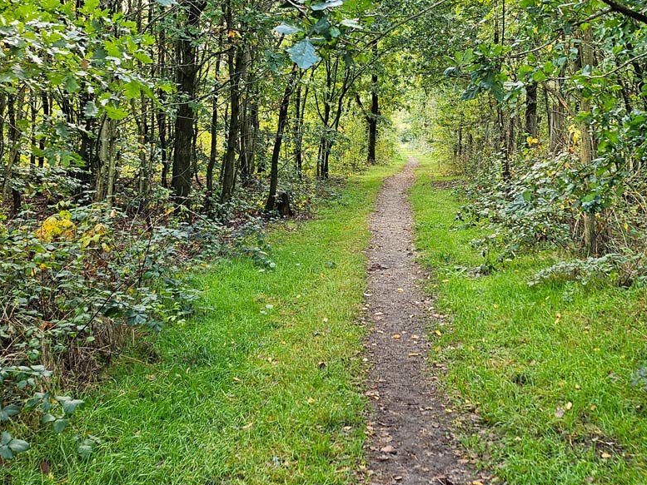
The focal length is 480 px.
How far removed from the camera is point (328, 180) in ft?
76.0

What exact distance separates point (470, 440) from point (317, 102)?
2072cm

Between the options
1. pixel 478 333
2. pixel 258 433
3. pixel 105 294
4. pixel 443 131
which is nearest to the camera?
pixel 258 433

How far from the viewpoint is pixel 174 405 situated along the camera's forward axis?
4620mm

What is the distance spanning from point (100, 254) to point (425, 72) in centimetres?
1124

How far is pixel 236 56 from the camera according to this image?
11.7 m

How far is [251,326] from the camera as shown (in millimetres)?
6455

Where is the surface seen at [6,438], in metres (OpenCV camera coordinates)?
(-2.19, 1.35, 3.45)

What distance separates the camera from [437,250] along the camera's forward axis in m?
10.1

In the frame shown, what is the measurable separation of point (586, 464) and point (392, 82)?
15.8 metres

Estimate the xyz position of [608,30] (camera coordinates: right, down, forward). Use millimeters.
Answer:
(2564, -1912, 4078)

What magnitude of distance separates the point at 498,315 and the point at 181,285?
4213 mm

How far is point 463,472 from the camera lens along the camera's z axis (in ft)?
12.6

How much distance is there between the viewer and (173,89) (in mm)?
3757

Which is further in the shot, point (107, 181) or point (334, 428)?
point (107, 181)

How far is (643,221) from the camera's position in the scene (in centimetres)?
663

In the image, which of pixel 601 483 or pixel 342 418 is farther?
pixel 342 418

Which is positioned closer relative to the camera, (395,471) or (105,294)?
(395,471)

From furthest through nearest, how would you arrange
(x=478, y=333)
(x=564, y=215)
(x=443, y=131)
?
(x=443, y=131)
(x=564, y=215)
(x=478, y=333)

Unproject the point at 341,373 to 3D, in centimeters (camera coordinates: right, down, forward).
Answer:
(21, 143, 533)

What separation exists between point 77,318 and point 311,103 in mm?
20658

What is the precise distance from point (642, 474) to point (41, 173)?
8986mm

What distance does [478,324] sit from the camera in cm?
621
